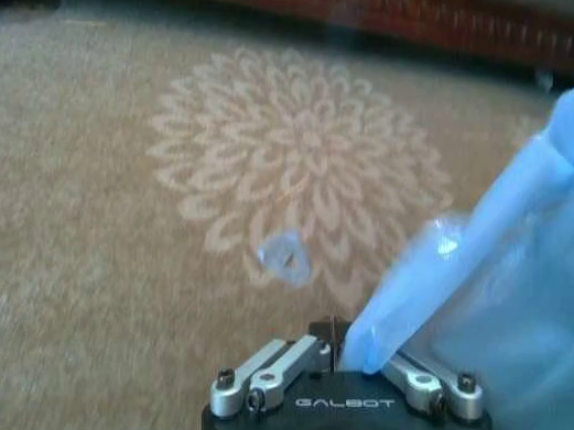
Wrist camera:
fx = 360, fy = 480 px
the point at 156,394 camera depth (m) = 0.297
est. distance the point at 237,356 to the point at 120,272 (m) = 0.130
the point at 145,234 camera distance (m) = 0.385
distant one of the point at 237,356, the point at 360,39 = point at 360,39
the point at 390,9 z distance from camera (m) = 0.596
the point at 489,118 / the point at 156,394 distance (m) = 0.702
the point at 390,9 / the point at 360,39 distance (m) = 0.192
